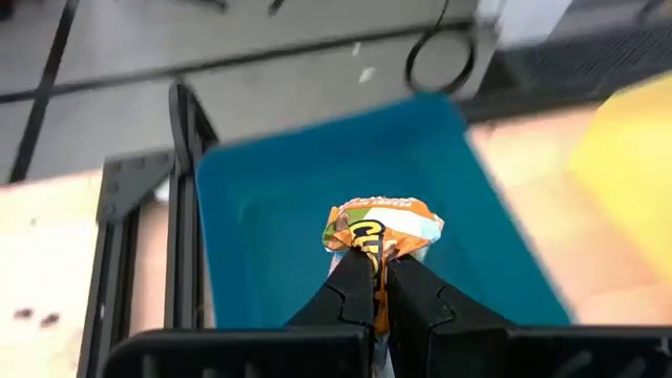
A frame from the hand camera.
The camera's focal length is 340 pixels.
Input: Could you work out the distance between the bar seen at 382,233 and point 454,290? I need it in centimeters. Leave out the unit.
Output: 3.5
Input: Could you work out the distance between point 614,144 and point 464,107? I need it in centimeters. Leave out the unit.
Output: 11.9
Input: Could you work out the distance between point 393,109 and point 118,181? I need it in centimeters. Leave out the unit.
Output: 24.0
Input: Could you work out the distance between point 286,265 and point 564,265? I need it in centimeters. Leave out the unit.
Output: 21.7
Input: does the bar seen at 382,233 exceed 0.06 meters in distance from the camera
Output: yes
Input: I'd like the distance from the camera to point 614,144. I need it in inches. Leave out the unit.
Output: 9.7
